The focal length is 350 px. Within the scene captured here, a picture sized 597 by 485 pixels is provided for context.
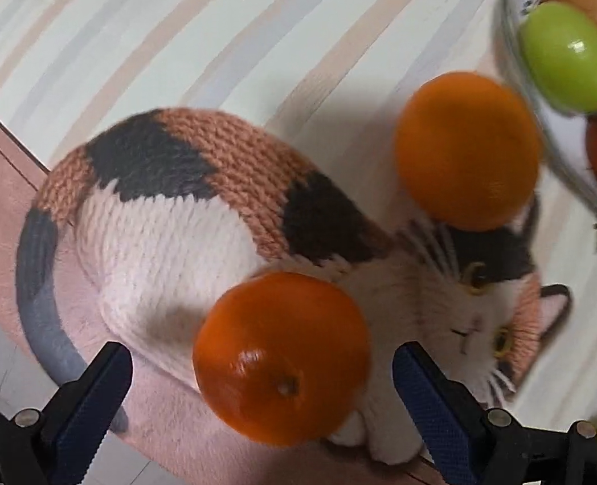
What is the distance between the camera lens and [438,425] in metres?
0.081

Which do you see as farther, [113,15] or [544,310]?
[544,310]

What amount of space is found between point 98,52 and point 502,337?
0.829ft

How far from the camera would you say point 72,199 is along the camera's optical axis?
0.135 m

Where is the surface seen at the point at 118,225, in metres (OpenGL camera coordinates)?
(-0.078, 0.007, -0.137)

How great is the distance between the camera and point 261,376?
9.7 cm

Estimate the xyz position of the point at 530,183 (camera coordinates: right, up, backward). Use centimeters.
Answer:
(8.6, 2.1, -10.6)

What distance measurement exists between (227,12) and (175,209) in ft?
0.334

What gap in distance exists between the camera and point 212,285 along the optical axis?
14.1cm

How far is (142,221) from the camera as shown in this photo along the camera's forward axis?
138 mm

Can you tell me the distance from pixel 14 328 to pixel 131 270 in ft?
0.261

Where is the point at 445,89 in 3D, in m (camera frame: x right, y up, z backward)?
(0.054, 0.054, -0.109)

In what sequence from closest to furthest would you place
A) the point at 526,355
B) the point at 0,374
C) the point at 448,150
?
the point at 448,150 < the point at 526,355 < the point at 0,374

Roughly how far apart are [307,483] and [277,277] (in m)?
0.111

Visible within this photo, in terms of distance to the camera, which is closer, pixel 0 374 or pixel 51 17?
pixel 51 17

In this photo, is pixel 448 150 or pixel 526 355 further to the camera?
pixel 526 355

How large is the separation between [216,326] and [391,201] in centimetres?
9.1

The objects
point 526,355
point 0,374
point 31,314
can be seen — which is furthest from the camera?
point 0,374

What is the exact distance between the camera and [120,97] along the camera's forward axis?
13.8cm

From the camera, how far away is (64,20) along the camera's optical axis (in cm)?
13.4

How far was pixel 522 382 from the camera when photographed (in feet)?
0.512

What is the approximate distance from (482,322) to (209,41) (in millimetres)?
188

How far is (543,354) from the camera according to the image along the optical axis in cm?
15.8
